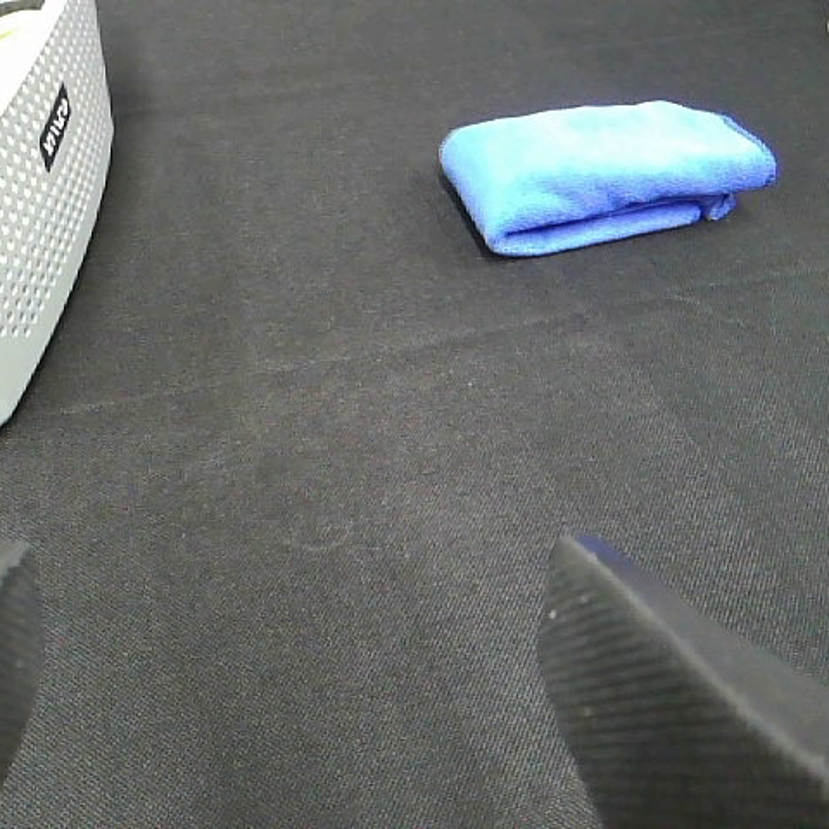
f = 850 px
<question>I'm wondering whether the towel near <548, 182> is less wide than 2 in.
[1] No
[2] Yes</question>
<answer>[1]</answer>
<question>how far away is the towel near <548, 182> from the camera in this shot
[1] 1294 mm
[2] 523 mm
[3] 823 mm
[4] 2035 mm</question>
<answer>[2]</answer>
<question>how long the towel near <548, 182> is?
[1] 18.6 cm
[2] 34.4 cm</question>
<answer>[1]</answer>
